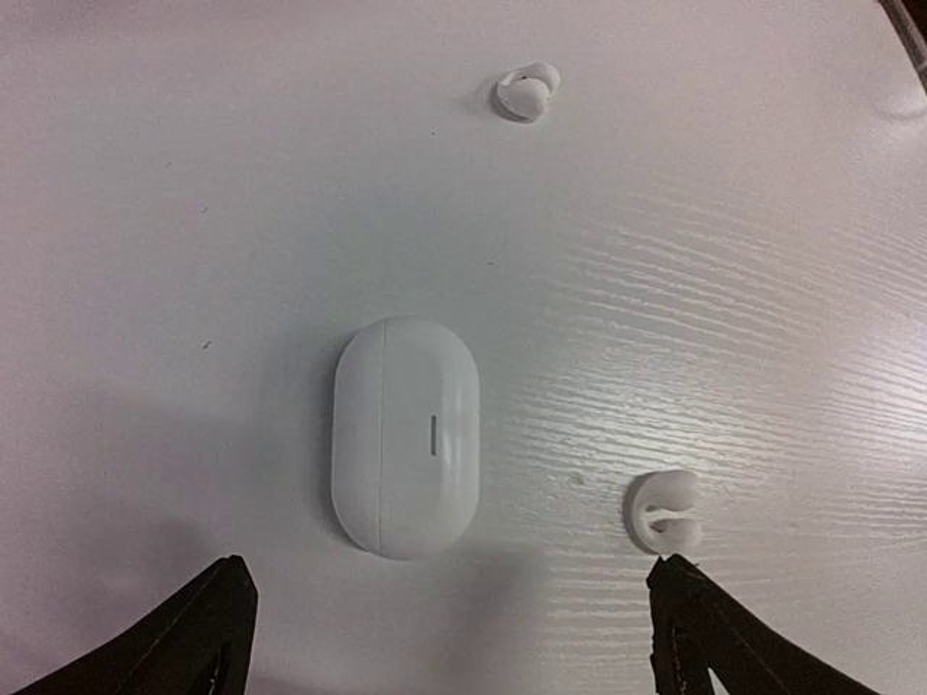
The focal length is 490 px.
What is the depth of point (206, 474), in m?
0.137
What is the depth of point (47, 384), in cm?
13.9
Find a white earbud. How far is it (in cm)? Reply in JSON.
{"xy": [526, 90], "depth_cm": 17.0}
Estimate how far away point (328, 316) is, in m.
0.152
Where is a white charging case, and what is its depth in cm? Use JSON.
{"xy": [407, 380], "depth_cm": 12.8}
